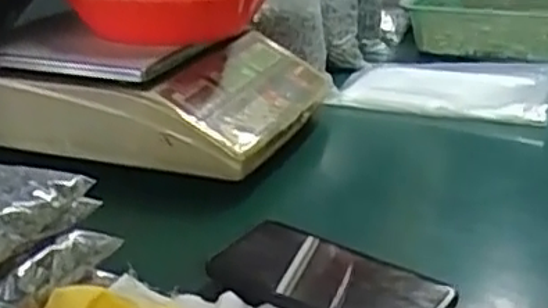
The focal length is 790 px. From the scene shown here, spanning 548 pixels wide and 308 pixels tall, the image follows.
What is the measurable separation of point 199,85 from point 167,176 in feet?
0.30

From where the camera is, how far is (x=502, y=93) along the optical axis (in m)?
0.93

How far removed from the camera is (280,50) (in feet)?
2.91

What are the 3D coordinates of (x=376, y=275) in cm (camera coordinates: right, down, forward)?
(7.0, 8.2, 53.9)

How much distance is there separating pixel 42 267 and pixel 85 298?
0.158 ft

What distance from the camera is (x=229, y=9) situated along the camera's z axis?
75.4 cm

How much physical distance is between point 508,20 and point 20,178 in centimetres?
75.3

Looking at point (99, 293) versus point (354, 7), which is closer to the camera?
point (99, 293)

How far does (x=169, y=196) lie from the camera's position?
0.73m

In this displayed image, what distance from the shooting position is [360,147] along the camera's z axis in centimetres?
89.1

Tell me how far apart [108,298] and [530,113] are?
54.1cm

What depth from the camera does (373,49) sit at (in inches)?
44.80

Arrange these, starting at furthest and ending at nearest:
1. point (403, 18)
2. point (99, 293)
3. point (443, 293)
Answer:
1. point (403, 18)
2. point (443, 293)
3. point (99, 293)

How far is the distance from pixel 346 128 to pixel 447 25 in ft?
0.95

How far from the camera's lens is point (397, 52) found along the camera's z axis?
3.885 ft

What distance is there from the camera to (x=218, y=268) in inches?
21.75

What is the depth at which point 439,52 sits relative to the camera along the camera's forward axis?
112.7 centimetres

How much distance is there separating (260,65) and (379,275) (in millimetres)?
361

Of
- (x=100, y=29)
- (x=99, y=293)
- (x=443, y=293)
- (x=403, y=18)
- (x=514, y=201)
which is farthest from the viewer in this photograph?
(x=403, y=18)

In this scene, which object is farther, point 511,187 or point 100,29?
point 100,29

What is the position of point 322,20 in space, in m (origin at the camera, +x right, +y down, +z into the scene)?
(0.062, -0.171, 1.003)

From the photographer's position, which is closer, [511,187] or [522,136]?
[511,187]

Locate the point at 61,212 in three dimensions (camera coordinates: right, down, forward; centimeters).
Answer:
(-13.3, 3.7, 50.2)
